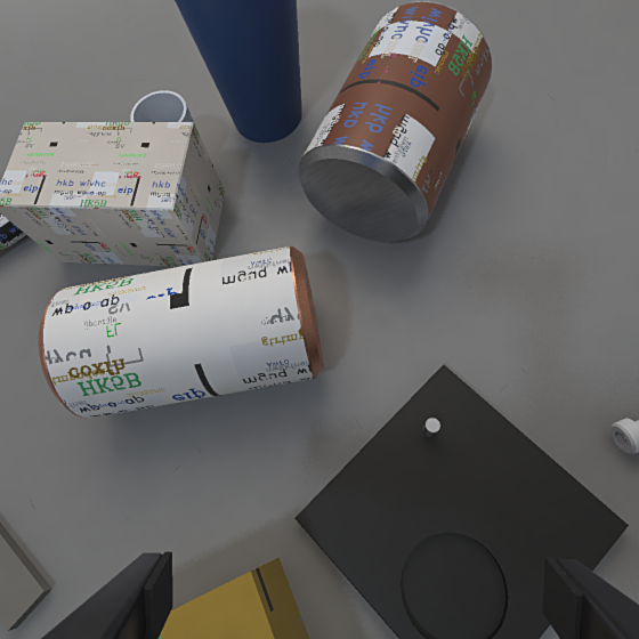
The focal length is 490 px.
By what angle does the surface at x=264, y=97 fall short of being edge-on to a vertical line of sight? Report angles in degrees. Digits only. 5
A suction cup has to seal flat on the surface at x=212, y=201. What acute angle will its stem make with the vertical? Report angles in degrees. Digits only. 90
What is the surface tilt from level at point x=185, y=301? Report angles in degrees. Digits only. 2
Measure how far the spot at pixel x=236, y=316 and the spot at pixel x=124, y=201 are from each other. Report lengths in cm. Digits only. 9
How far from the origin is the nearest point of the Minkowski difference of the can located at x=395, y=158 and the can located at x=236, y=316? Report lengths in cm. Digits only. 4
